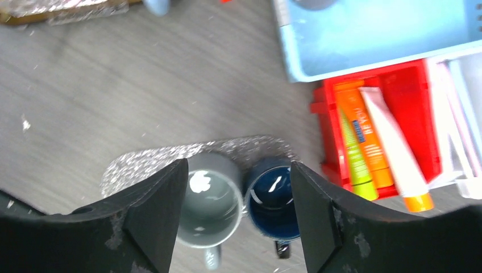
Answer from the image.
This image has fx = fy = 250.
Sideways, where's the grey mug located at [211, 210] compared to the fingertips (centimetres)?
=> 4.2 centimetres to the left
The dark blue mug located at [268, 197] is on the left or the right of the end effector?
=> Right
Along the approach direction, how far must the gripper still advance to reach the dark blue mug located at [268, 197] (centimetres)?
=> 7.4 centimetres
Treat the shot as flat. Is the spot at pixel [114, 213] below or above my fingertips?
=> Below
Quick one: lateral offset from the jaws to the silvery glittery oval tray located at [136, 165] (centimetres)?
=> 15.1 centimetres to the left
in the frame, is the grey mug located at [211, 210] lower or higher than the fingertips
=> Lower
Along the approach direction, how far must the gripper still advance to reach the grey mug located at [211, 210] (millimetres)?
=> 65 millimetres
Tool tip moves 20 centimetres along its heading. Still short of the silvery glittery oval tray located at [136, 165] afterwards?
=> No
